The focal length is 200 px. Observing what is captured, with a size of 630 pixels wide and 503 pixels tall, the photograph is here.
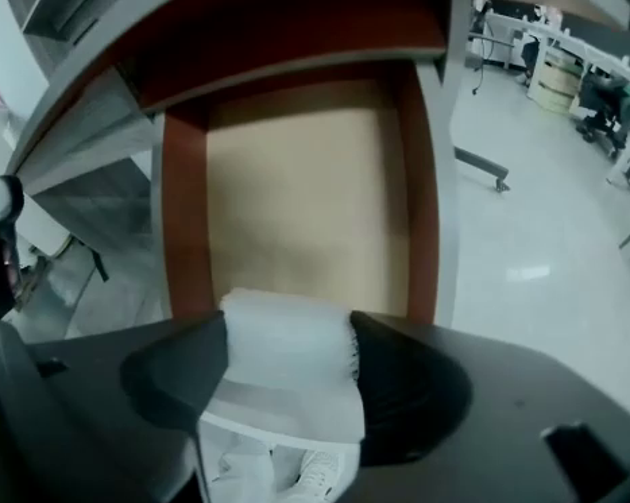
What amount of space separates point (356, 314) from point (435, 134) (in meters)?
0.105

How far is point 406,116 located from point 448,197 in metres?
0.068

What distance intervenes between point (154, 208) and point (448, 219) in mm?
198

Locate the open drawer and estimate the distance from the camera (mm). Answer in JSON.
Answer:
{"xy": [308, 182], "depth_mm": 158}

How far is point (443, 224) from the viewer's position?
104 mm

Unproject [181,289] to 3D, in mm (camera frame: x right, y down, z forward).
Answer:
(-110, 36, 150)

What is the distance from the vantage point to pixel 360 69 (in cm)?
12.0

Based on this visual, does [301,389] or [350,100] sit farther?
[350,100]

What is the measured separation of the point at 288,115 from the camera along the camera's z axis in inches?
5.78

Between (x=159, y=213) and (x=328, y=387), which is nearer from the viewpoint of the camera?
(x=328, y=387)

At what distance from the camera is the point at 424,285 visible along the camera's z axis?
0.429 ft

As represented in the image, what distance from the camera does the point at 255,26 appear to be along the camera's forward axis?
0.069 meters

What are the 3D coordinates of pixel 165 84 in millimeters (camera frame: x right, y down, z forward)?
(-98, -107, 82)

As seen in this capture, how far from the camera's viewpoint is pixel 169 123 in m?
0.111

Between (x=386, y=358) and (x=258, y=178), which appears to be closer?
(x=386, y=358)

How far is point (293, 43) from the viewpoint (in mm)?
73

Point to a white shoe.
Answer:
[315, 472]

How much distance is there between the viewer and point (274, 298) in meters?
0.105

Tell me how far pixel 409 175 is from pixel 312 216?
81 millimetres
